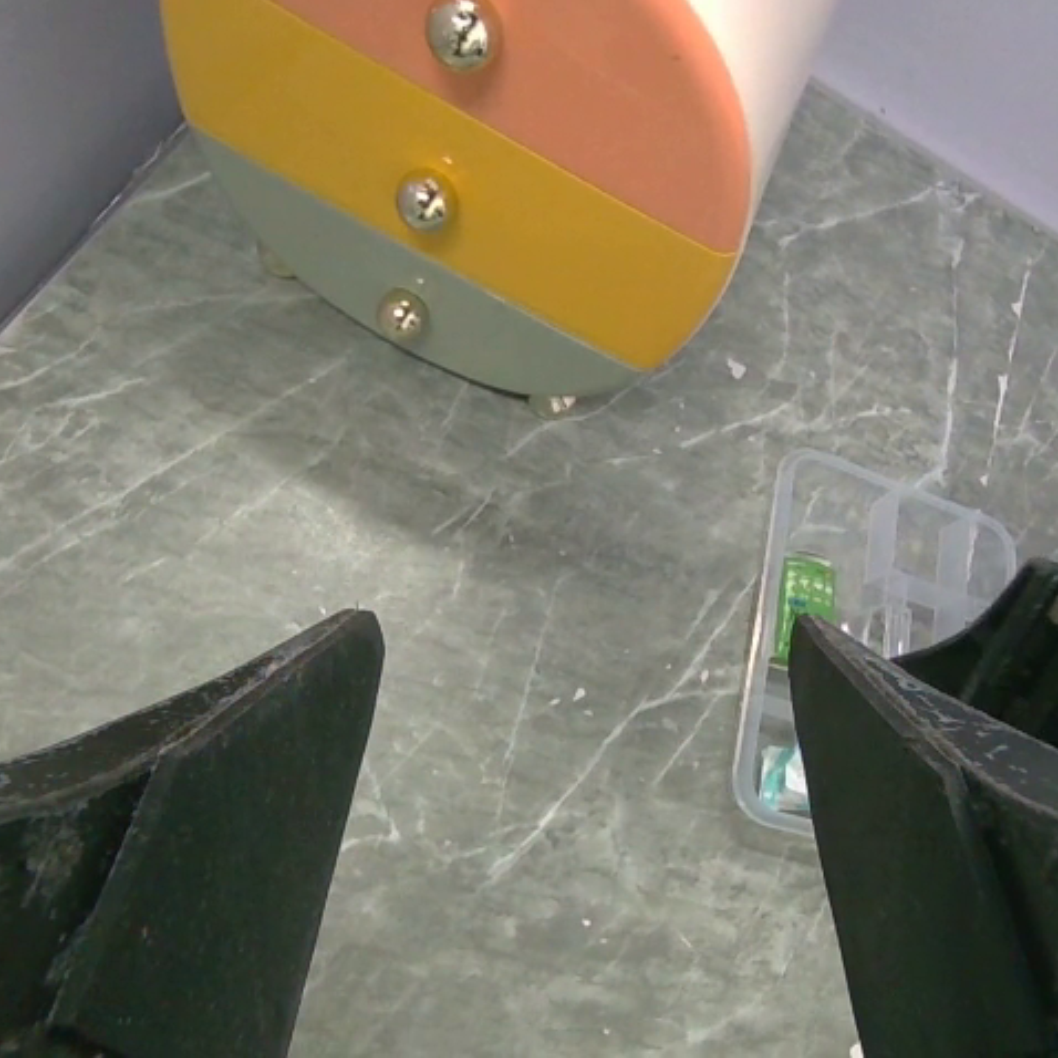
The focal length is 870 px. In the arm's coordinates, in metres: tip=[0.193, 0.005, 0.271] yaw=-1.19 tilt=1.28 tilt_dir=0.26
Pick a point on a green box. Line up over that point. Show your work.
Green box: pixel (808, 576)
Spot straight below the gripper: (417, 792)
Gap right in the picture ≈ 0.190 m
Gap up in the picture ≈ 0.115 m
Picture right, in the arm's axes = (cos(yaw), sin(yaw)) = (cos(-1.19), sin(-1.19)) = (0.372, -0.928)
Picture up, in the arm's axes = (-sin(yaw), cos(yaw)) = (0.928, 0.372)
Move = gap right * picture right + gap up * picture up = 0.190 * (0.372, -0.928) + 0.115 * (0.928, 0.372) = (0.177, -0.134) m
Target = tip + move = (0.193, 0.005) + (0.177, -0.134) = (0.370, -0.129) m
Distance to move = sqrt(0.177^2 + (-0.134)^2) = 0.222 m
Lined up before the move (within 0.02 m)? 0.222 >= 0.02, so no
